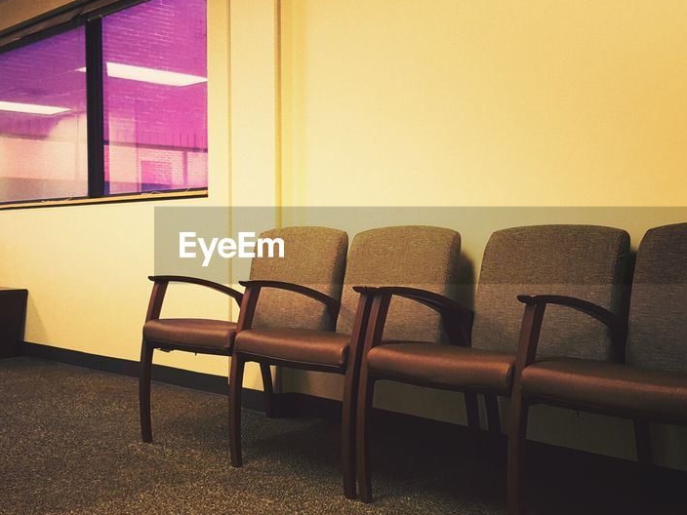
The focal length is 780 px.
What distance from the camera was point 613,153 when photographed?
2743 millimetres

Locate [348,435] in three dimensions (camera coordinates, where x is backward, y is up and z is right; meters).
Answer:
(-2.52, -0.58, 0.02)

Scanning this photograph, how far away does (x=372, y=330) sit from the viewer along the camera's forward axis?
2518mm

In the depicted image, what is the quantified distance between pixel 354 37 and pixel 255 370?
1.69 metres

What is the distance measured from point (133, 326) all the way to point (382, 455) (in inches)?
93.0

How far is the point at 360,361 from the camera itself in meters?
2.55

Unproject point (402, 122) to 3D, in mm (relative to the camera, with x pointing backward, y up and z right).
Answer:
(-3407, 595, 260)

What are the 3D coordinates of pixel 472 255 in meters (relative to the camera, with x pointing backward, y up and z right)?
(-3.16, 0.01, 0.53)

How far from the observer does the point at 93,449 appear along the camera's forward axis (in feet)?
10.2

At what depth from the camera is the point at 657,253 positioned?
240 cm

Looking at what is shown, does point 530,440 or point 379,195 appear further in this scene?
point 379,195

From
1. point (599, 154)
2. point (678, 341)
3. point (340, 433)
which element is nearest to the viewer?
point (678, 341)

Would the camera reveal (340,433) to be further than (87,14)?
No

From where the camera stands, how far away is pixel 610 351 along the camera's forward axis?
2.43m

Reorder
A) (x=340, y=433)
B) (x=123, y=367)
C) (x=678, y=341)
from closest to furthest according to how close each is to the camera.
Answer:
(x=678, y=341)
(x=340, y=433)
(x=123, y=367)

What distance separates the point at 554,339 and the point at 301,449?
1171mm

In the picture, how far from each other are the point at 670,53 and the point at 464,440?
1636 mm

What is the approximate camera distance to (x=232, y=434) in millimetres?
2860

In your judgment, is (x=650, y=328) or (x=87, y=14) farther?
(x=87, y=14)

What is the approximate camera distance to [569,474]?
9.08ft

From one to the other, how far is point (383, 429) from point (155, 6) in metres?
3.06

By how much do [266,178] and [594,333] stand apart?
195cm

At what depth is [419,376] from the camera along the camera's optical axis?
2.33 metres
